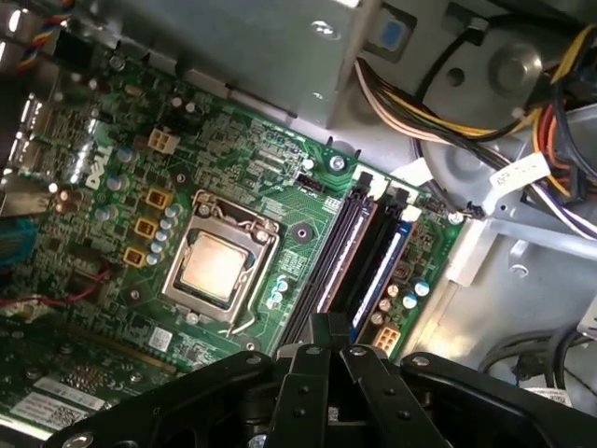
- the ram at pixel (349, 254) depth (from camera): 18.6 cm
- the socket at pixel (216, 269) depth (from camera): 20.9 cm
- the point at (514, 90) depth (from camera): 20.4 cm
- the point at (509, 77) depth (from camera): 20.4 cm
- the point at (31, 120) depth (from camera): 20.4 cm
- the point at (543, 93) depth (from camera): 16.0 cm
